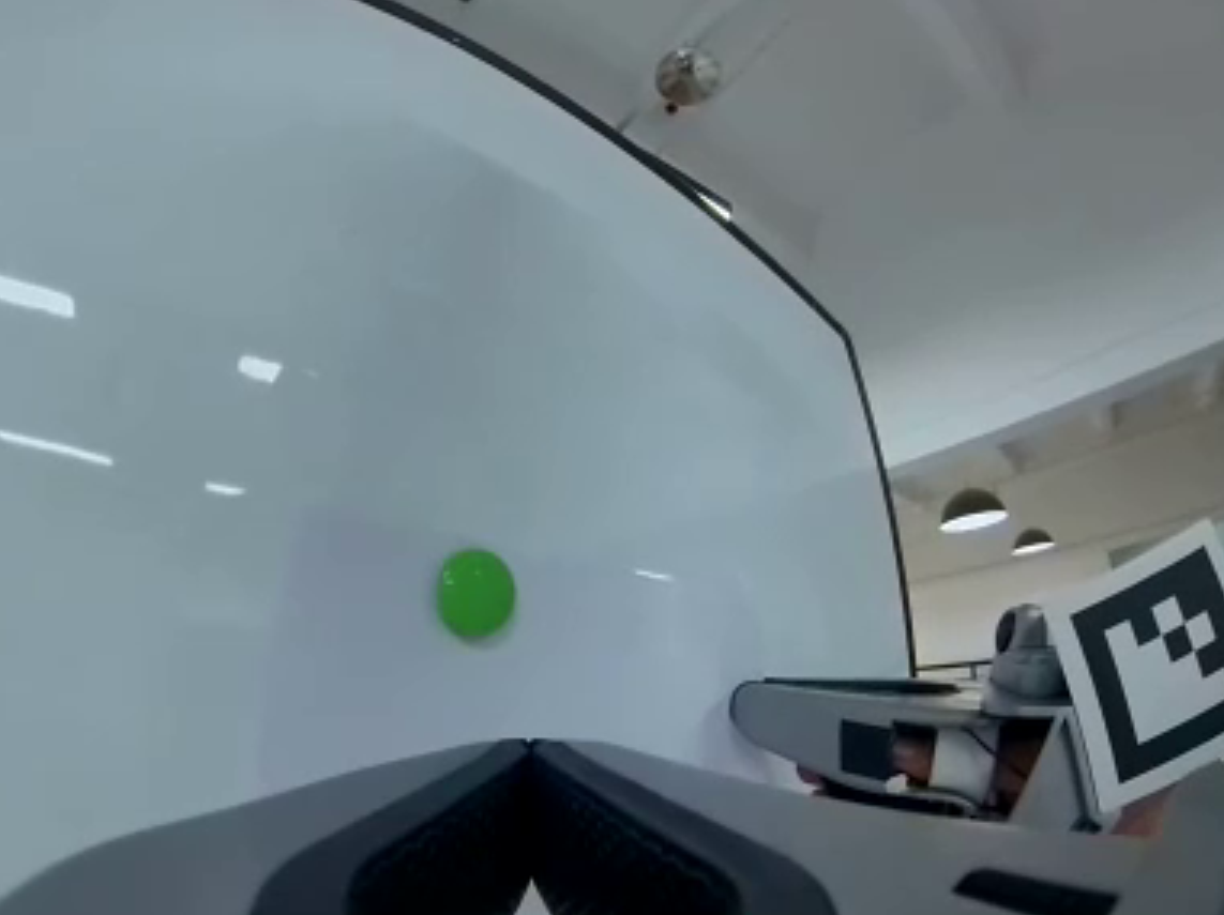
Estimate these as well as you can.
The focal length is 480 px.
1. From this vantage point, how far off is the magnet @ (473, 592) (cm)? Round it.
17 centimetres.
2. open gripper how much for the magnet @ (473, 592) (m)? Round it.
0.03 metres.
